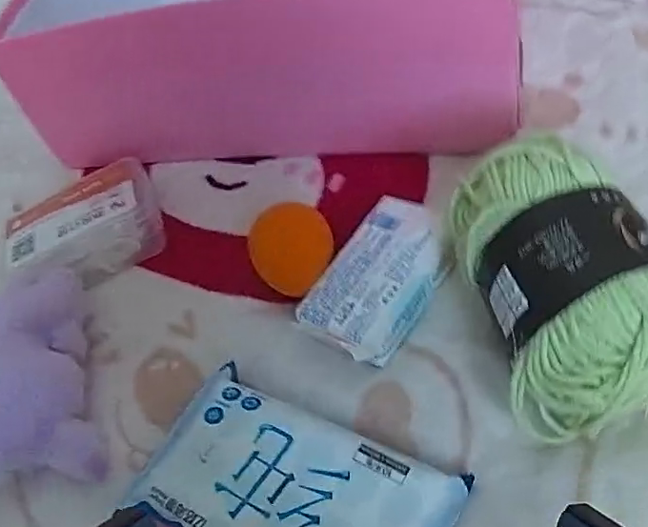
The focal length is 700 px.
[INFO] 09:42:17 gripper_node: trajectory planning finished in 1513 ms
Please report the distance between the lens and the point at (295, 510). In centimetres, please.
The point at (295, 510) sits about 25.5 centimetres away.
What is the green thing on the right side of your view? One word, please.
Yarn
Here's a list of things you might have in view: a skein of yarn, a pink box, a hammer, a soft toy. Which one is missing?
Hammer
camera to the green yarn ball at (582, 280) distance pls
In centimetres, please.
Roughly 23.5 centimetres from the viewpoint.
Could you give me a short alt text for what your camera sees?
Assorted small household items and a soft toy lie on a patterned cloth beside a pink box.
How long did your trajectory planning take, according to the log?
The trajectory planning took 1513 ms.
